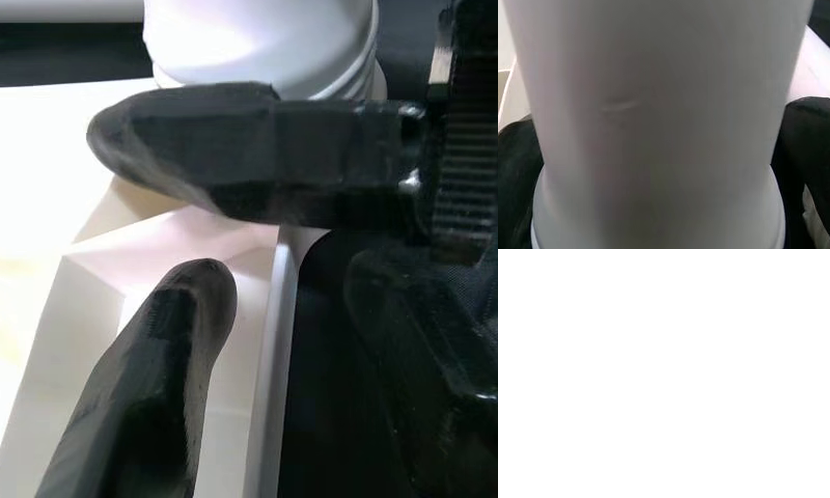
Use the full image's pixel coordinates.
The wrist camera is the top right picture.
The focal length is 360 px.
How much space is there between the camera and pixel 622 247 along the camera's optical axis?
0.063 meters

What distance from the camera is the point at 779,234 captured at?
0.239 ft

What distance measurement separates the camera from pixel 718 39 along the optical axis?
0.056 m

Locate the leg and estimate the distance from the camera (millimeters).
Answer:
(659, 60), 56 millimeters

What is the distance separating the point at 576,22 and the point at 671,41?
0.049 feet

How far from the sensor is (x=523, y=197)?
0.063 m

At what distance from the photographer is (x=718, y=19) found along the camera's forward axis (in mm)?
54

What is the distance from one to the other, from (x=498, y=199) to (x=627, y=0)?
39mm

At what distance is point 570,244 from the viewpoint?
0.064m

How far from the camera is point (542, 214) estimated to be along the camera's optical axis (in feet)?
0.216

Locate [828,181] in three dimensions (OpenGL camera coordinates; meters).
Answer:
(0.031, -0.011, -0.069)

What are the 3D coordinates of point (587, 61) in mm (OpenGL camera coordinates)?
(-12, 10, -55)

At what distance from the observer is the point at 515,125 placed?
77 millimetres

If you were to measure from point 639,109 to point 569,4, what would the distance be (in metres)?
0.020
